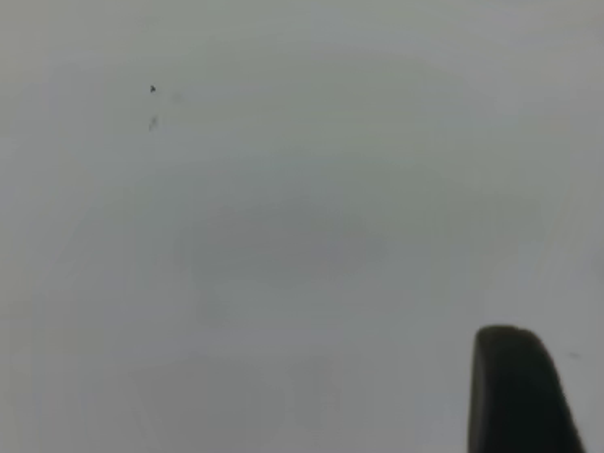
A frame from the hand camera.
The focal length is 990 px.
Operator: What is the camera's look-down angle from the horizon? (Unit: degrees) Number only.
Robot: 67
